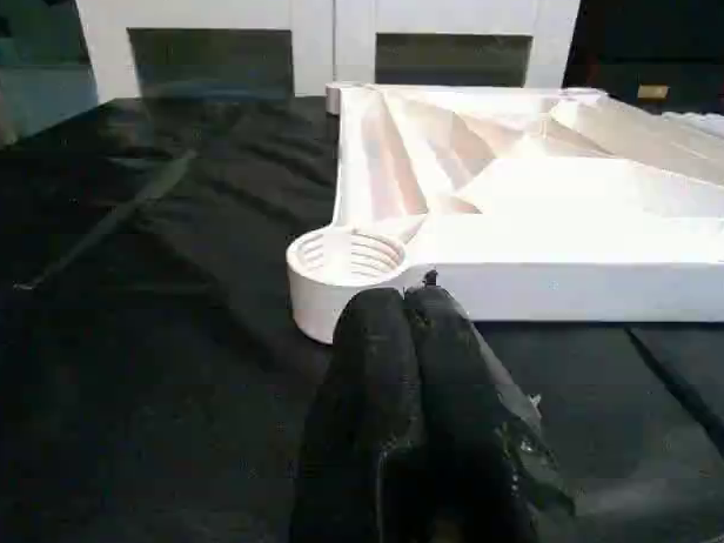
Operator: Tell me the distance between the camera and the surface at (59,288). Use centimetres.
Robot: 29.1
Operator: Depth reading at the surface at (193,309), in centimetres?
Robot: 27.4
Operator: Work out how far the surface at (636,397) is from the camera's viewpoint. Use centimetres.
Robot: 22.5
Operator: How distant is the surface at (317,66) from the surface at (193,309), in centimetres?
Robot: 61.1
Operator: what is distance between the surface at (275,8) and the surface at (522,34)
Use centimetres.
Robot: 37.7
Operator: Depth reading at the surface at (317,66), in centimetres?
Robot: 78.2
